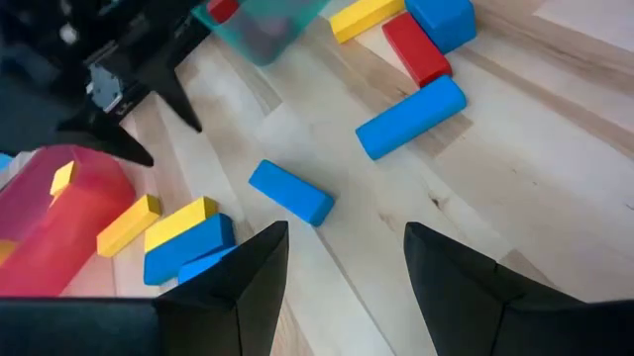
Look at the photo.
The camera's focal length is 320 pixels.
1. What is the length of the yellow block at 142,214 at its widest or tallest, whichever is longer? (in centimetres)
8.2
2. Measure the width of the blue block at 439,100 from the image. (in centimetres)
2.5
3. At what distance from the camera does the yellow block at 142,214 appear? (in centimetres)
31.9
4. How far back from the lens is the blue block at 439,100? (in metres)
0.216
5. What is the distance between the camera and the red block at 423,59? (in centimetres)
23.5
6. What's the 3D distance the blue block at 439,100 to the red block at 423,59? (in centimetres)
4.0
